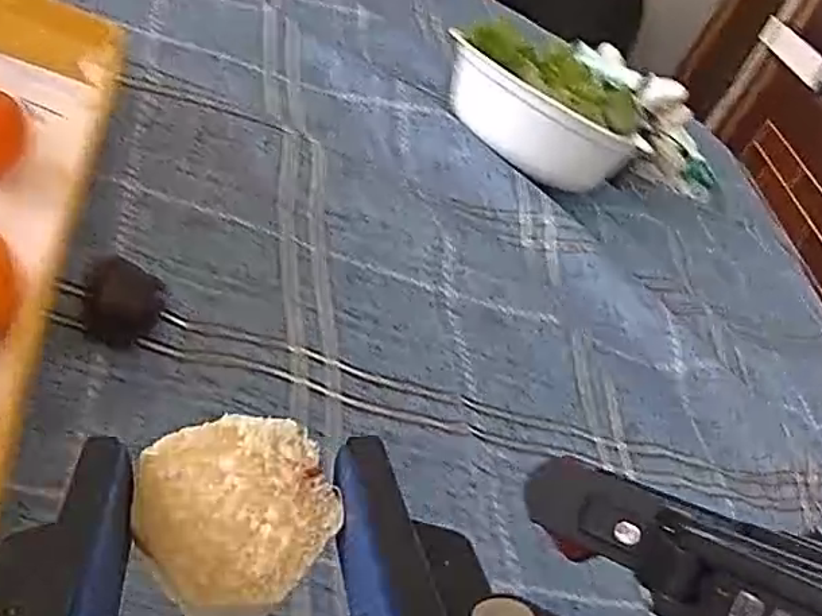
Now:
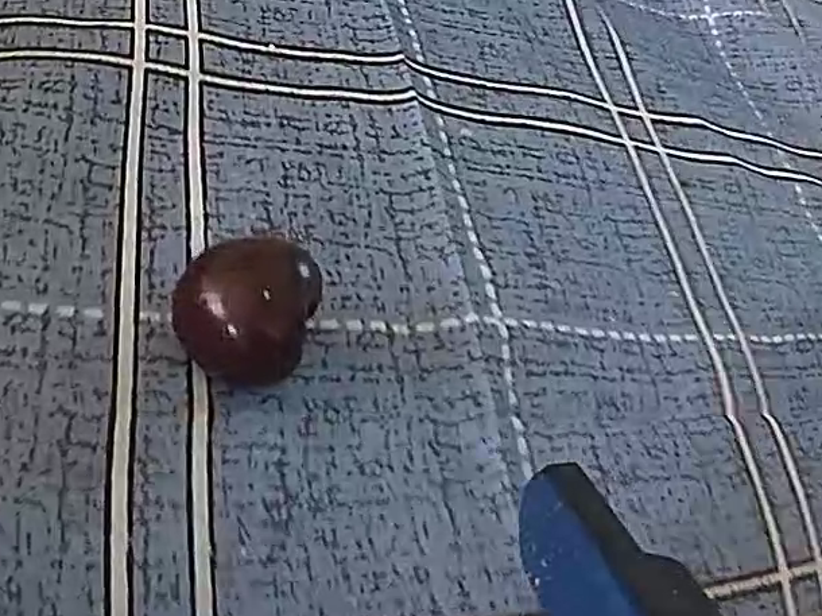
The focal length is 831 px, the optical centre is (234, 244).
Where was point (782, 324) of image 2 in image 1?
hidden
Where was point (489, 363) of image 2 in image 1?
hidden
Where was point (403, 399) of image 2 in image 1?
out of view
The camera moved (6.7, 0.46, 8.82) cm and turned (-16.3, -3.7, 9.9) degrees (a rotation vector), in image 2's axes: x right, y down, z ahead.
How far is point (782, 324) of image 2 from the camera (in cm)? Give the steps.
Same point in image 1: hidden, so can't triangulate
Depth by eye ≈ 21.0 cm
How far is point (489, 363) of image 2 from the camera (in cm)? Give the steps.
Same point in image 1: hidden, so can't triangulate
Depth by eye ≈ 17.7 cm
